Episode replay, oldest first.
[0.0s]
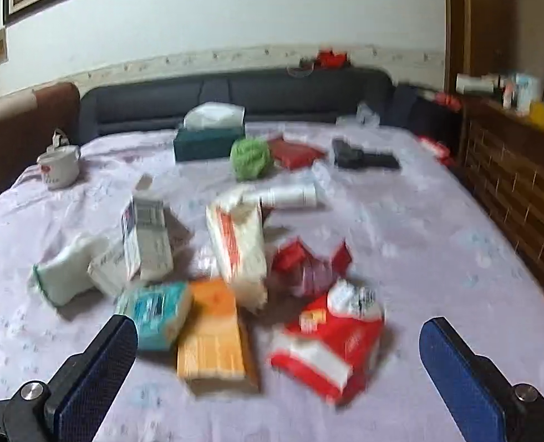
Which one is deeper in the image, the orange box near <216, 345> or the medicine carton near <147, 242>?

The medicine carton is further.

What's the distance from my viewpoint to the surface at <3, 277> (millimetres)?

327 mm, roughly.

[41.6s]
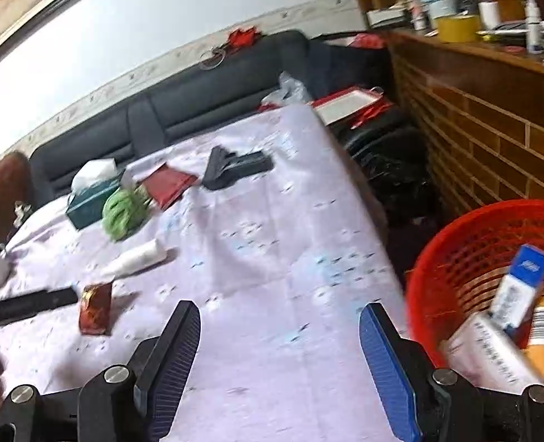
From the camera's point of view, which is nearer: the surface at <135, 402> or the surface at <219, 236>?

That would be the surface at <135, 402>.

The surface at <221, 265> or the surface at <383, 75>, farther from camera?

The more distant is the surface at <383, 75>.

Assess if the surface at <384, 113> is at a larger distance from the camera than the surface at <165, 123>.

Nope.

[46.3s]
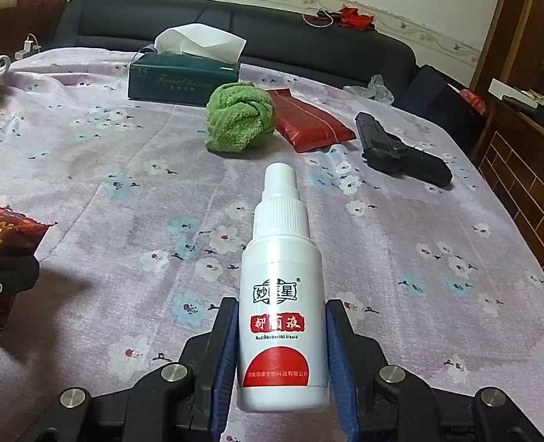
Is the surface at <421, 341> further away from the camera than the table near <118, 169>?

Nope.

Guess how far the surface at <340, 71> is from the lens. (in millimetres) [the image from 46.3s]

1329 mm or so.

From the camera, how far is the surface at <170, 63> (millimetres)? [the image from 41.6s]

I'd say 1669 mm.

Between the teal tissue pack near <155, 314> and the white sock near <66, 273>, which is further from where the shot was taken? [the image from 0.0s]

The white sock.

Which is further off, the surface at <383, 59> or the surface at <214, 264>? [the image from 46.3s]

That's the surface at <383, 59>.

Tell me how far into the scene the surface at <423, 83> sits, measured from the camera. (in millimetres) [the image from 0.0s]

It's about 1690 mm away.

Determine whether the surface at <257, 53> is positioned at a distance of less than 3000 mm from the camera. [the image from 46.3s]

Yep.

